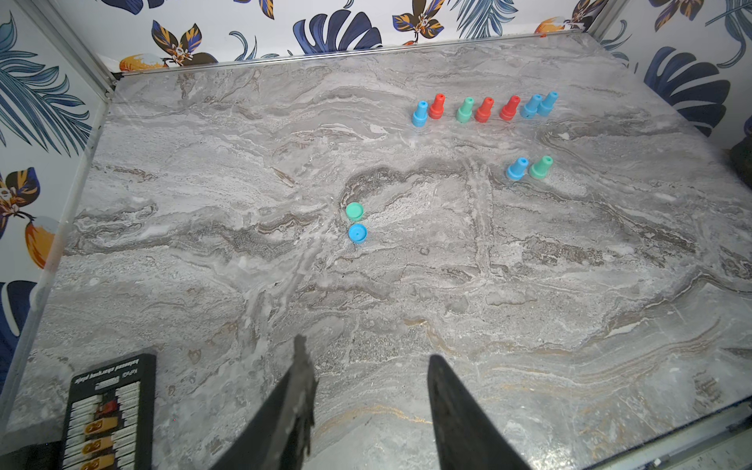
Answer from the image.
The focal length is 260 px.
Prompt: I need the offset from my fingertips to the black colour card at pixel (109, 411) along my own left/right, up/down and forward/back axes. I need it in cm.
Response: 24.9 to the left, 17.8 down and 8.6 forward

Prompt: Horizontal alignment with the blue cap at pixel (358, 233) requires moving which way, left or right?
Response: left

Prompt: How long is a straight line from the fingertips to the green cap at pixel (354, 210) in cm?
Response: 30.4

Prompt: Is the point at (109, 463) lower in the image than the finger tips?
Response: yes

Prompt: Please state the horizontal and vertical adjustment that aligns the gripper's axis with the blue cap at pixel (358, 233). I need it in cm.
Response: 1.7 to the left and 9.4 down

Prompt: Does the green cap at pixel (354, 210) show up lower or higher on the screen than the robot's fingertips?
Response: higher

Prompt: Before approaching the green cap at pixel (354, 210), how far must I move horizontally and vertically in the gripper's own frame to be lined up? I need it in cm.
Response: 2.3 to the left and 7.5 down

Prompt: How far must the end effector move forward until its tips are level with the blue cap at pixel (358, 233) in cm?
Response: 26.4

